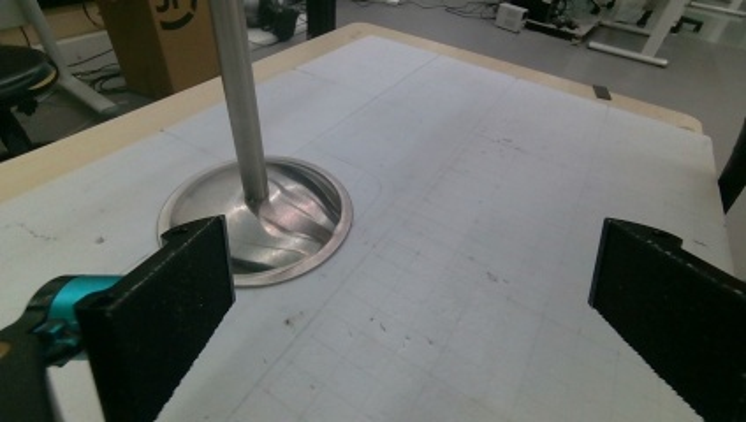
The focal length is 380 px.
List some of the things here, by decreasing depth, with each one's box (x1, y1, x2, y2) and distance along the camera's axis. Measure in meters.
- metal pole stand: [588, 0, 686, 67], 2.667 m
- metal pole stand: [18, 2, 120, 118], 1.590 m
- brown cardboard box: [97, 0, 220, 98], 1.458 m
- metal pole stand: [158, 0, 352, 287], 0.300 m

